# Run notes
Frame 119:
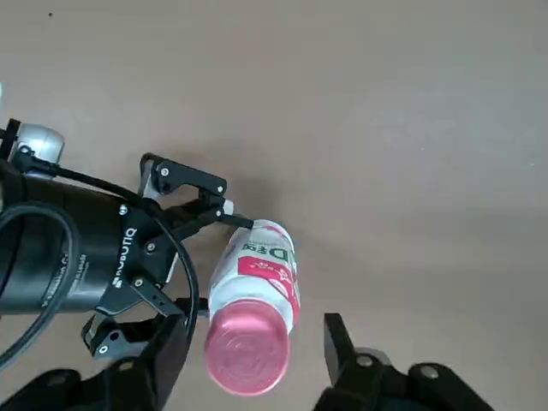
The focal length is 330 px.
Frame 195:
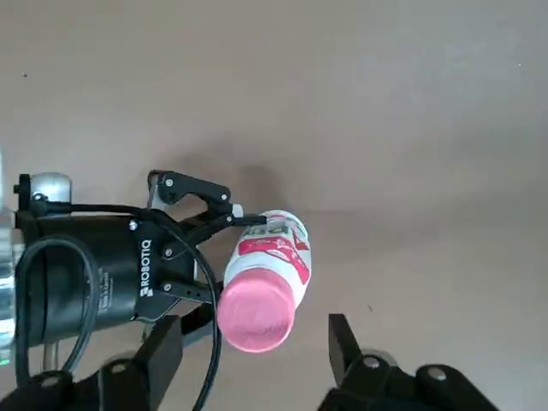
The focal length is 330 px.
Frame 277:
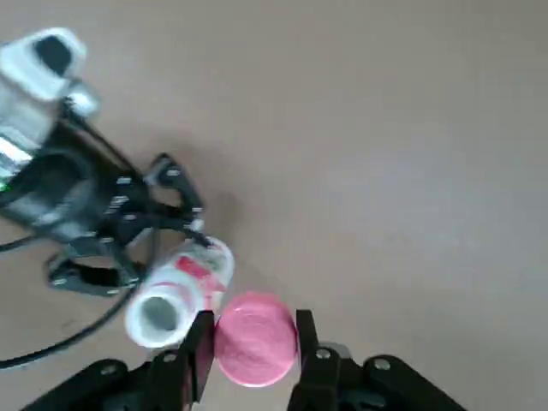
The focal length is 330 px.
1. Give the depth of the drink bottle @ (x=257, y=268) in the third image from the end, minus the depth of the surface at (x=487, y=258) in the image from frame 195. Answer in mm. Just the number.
-163
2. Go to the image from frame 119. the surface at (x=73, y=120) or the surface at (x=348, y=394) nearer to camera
surface at (x=348, y=394)
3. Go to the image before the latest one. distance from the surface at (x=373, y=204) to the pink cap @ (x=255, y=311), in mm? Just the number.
222
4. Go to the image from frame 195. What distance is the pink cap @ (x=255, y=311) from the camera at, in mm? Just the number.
168
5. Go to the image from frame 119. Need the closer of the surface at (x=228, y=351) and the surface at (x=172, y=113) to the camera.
surface at (x=228, y=351)
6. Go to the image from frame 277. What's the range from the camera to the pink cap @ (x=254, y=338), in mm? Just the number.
145
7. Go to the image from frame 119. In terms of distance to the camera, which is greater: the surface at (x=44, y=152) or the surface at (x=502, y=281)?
surface at (x=502, y=281)
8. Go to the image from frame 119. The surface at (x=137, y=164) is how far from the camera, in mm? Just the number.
340
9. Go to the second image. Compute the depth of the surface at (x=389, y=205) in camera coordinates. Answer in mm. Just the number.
349
